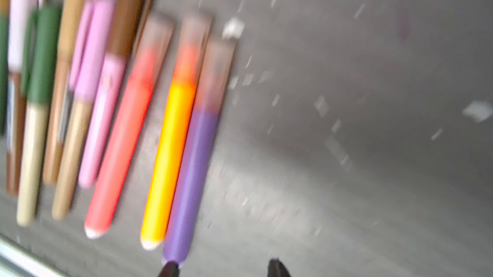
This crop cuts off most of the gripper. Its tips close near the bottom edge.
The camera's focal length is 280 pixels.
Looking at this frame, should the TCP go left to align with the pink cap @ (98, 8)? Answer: yes
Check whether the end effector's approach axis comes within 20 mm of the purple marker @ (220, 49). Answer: no
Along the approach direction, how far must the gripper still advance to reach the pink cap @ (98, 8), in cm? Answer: 10.4 cm
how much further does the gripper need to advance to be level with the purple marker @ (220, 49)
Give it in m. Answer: 0.093 m
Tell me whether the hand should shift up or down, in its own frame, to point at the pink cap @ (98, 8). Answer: up
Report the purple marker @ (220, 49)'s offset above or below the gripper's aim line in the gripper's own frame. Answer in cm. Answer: 4.8 cm up
